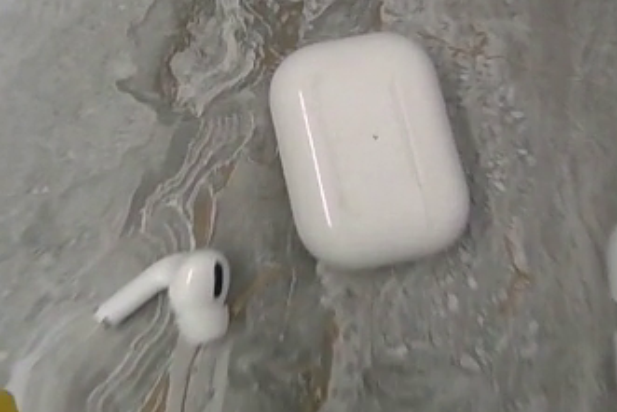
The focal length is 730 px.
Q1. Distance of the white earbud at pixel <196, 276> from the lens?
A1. 170mm

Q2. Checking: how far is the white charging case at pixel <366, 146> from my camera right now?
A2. 181mm

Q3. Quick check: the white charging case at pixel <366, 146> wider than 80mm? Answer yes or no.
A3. No

